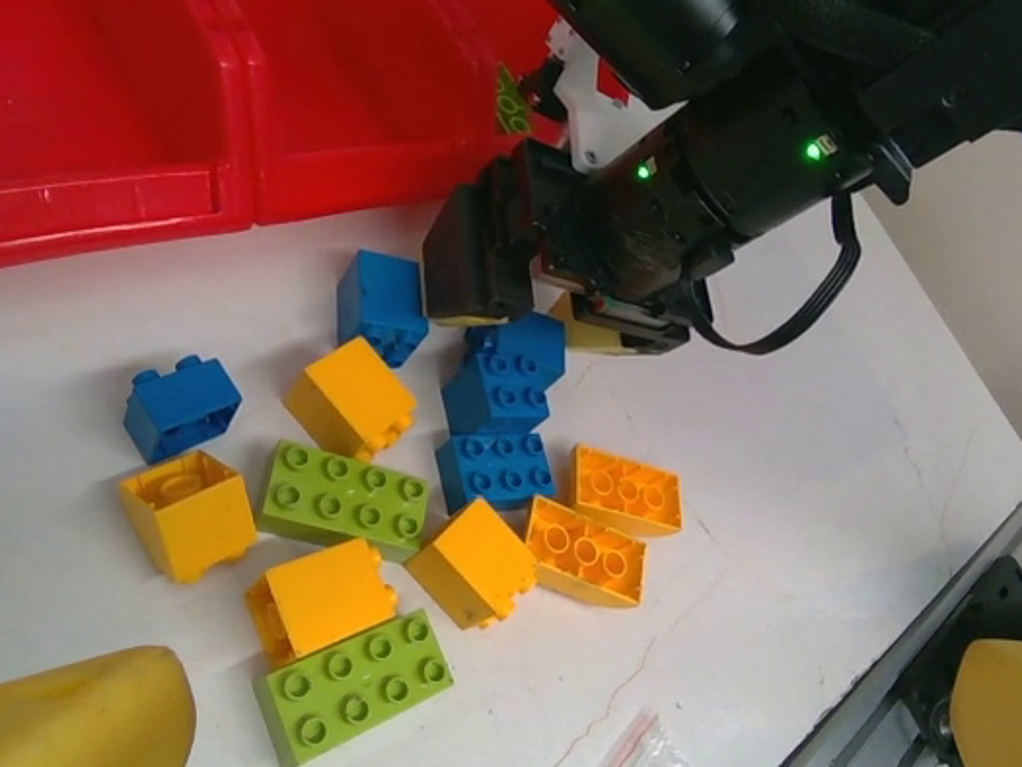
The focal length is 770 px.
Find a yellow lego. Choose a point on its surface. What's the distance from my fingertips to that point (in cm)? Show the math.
Where the fingertips would meet: at (570, 685), depth ≈ 9.4 cm
Yellow lego: at (187, 507), depth ≈ 25.5 cm
Ahead = object depth − fingertip depth = 25.5 − 9.4 = 16.1 cm
Right of the fingertips ≈ -12.6 cm
Down from the fingertips ≈ 0.1 cm
Total distance = √(ahead² + right² + down²) = √(16.1² + (-12.6)² + 0.1²) = 20.4 cm
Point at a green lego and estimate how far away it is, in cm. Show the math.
Location: (320, 701)
Opposite edges: (267, 726), (439, 648)
Size in pixels = √((439 − 267)² + (726 − 648)²) = 189 px
Actual size ≈ 6.4 cm
Distance = focal length × actual size / size in pixels = 770 × 6.4 / 189 = 26.1 cm
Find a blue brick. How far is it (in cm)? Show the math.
Location: (178, 409)
Opposite edges: (128, 428), (230, 379)
Size in pixels = √((230 − 128)² + (428 − 379)²) = 113 px
Actual size ≈ 3.9 cm
Distance = focal length × actual size / size in pixels = 770 × 3.9 / 113 = 26.6 cm
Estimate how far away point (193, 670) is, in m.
0.261
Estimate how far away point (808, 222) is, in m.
0.659
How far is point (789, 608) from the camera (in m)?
0.437
